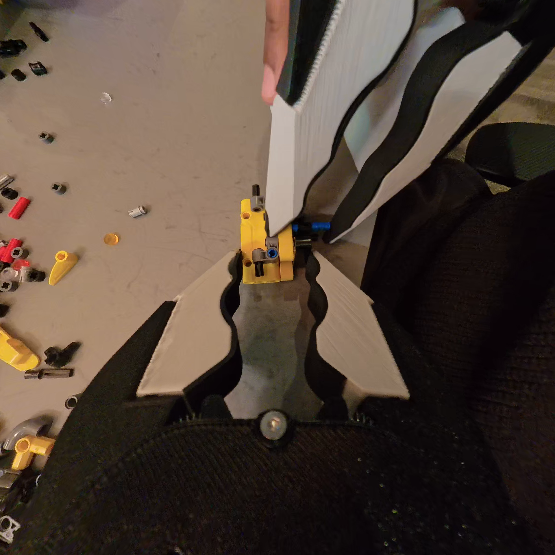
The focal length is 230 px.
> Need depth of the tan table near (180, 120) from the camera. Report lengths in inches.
7.0 inches
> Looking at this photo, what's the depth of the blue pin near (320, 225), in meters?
0.138 meters
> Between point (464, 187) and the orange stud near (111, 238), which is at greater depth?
Point (464, 187)
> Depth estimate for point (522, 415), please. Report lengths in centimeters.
10.7 centimeters
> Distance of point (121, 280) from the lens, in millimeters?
150 millimeters
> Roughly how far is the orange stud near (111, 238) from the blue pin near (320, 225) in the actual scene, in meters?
0.137 meters
